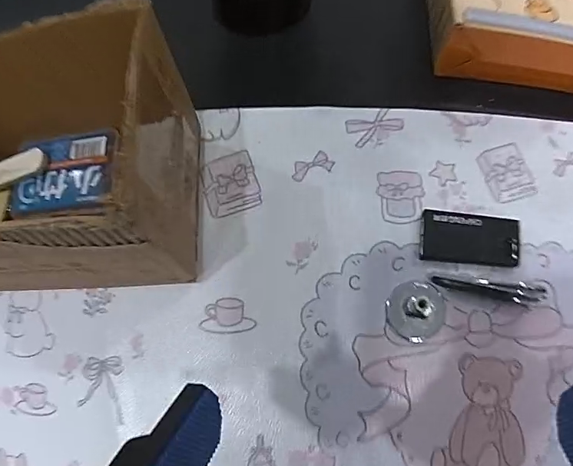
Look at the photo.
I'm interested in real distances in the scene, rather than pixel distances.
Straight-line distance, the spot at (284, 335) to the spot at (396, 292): 7.4 cm.
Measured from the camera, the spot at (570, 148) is 30.2 cm away.
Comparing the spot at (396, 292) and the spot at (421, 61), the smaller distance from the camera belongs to the spot at (396, 292).
